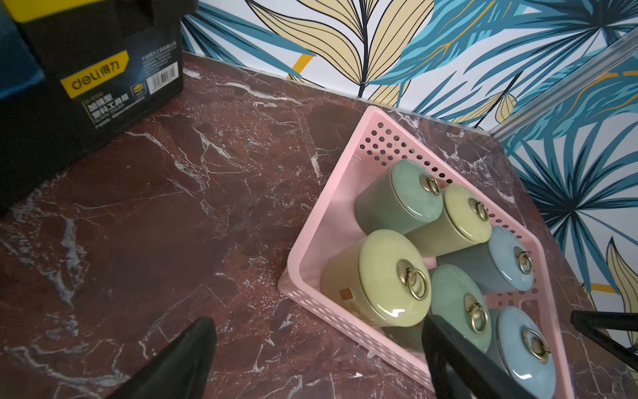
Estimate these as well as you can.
Please determine how far apart the spot at <547, 110> and the spot at <125, 235> are.
a) 958 mm
b) 527 mm
a)
Is the distance from the camera to the spot at <450, 287> smaller than the distance from the camera to the spot at <163, 116>?
a) Yes
b) No
a)
how far past the spot at <125, 235> is the spot at <447, 199>, depth-wise
a) 140 mm
b) 73 mm
c) 508 mm
d) 266 mm
b)
Estimate the distance between the camera and the spot at <547, 110>.
a) 624 mm
b) 877 mm
a)
